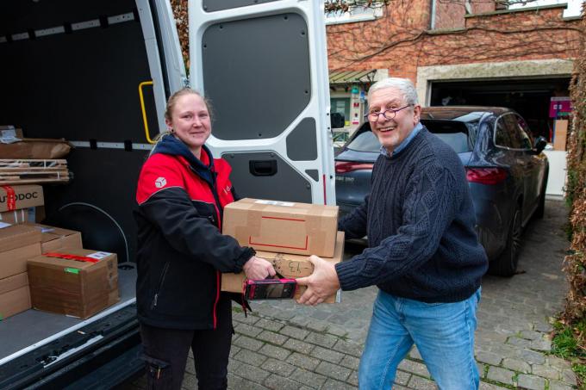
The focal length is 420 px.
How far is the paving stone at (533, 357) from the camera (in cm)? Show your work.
Opposite edges: (521, 354), (545, 360)
True size ≈ 18.3 cm
Size in pixels = √((545 − 521)² + (360 − 354)²) = 25 px
Depth = focal length × true size / size in pixels = 420 × 18.3 / 25 = 307.4 cm
